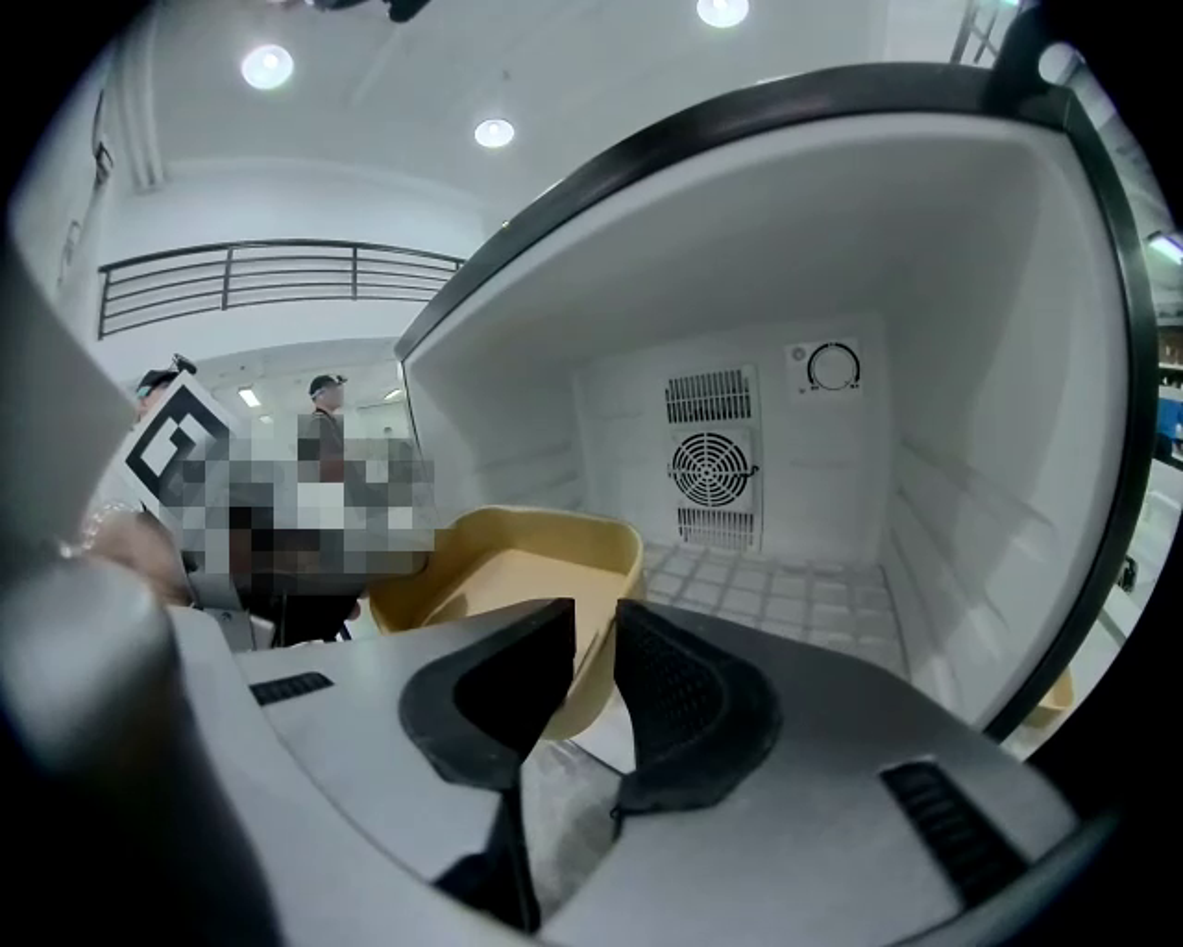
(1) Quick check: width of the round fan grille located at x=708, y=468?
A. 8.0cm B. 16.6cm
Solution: A.
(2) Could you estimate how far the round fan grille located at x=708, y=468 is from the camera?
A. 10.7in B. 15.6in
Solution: A.
